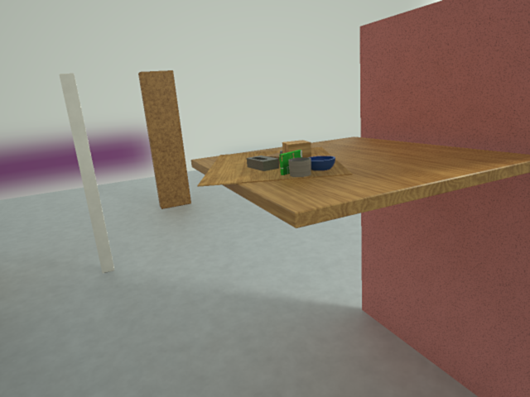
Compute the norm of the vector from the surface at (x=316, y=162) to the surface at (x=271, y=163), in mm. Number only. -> 125
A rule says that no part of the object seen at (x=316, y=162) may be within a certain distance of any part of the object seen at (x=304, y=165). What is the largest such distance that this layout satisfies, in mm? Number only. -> 13
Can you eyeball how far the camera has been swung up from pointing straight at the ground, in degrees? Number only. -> 74
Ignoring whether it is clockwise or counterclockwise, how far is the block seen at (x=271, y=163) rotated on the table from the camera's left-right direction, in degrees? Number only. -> 59
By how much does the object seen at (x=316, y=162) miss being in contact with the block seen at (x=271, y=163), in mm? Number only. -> 75
